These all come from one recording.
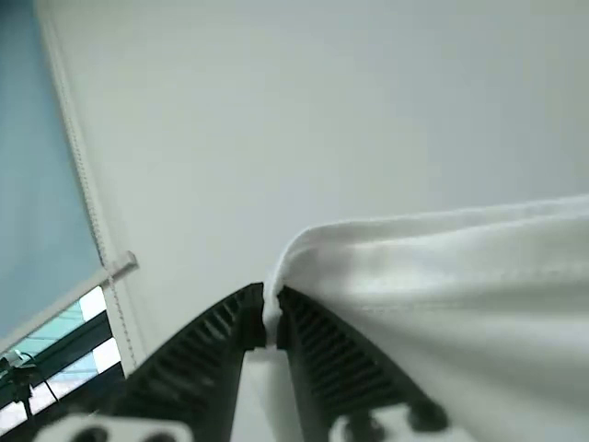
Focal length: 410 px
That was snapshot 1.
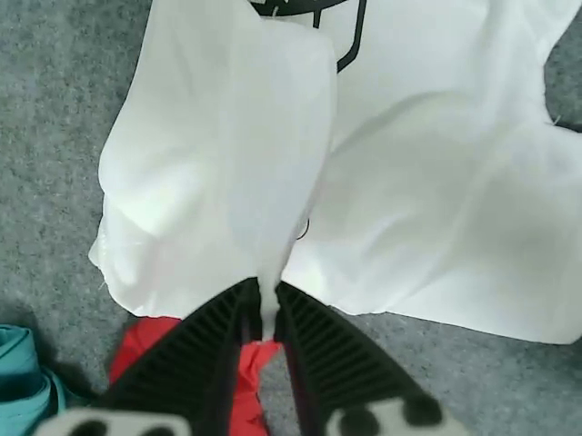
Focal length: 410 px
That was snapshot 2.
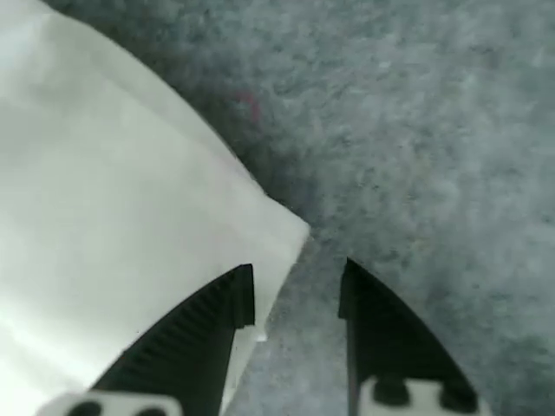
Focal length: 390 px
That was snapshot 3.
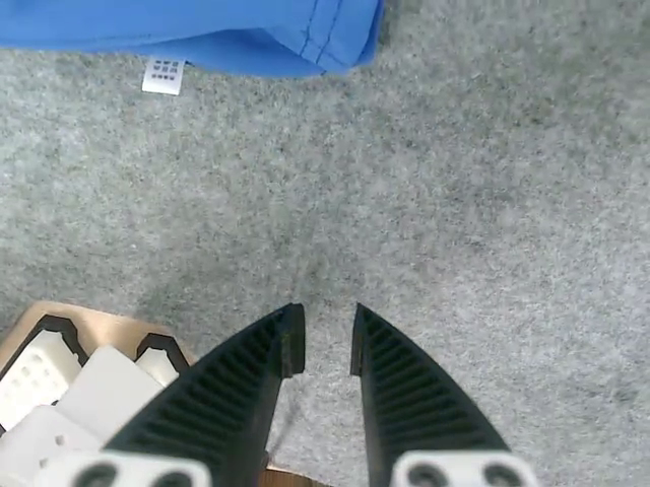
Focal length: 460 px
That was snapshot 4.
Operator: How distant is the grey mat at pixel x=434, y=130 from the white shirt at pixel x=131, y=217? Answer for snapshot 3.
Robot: I'd say 4.5 inches.
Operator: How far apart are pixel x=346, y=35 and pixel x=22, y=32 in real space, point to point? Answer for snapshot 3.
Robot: 4.1 inches or so.
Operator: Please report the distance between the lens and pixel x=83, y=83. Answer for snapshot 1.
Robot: 19.9 inches or so.
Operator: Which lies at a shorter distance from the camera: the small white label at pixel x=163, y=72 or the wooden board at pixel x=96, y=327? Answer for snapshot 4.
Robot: The small white label, I think.
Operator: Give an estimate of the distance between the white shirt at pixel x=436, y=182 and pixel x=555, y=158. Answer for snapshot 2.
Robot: I'd say 2.1 inches.
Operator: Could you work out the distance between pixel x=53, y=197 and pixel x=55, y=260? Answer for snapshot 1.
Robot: I get 3.3 inches.
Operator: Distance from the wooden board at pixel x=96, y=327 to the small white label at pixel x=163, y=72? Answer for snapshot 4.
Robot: 5.6 inches or so.
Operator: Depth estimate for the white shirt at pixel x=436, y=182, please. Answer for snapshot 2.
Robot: Maybe 8.1 inches.
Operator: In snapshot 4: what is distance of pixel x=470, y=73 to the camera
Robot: 7.6 inches.
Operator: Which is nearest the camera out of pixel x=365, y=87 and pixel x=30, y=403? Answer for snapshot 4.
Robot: The nearer one is pixel x=365, y=87.
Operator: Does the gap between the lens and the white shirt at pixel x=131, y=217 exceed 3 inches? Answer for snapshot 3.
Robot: yes
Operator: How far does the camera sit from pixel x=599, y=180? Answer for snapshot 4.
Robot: The camera is 8.2 inches from pixel x=599, y=180.
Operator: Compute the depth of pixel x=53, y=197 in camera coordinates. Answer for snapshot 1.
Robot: Estimated at 20.4 inches.
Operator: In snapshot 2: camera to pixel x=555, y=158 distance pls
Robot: Its depth is about 7.6 inches.
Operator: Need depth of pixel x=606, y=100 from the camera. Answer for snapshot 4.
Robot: Somewhere near 7.7 inches.
